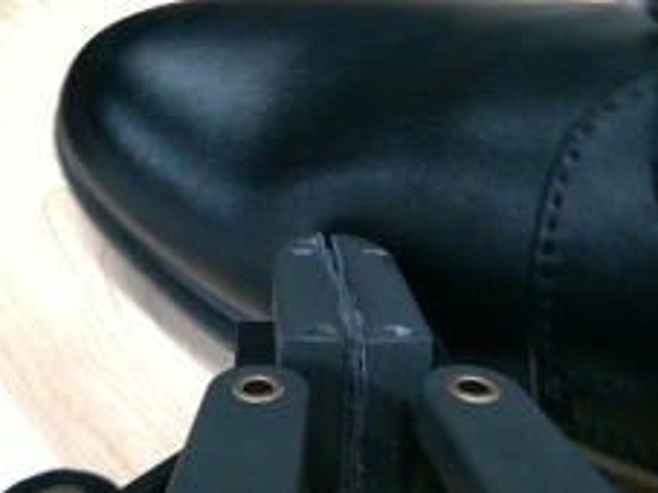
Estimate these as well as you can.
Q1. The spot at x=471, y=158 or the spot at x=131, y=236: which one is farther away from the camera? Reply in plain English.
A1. The spot at x=131, y=236, by depth.

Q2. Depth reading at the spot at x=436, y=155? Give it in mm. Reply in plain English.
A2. About 94 millimeters.

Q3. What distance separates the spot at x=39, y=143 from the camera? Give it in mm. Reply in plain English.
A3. Its depth is about 196 millimeters.

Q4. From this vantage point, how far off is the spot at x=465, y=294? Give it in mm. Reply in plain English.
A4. Roughly 93 millimeters.

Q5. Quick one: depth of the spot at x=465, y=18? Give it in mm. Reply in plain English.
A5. The spot at x=465, y=18 sits about 109 millimeters away.

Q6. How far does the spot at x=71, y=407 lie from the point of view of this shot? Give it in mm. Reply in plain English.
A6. 158 millimeters, roughly.

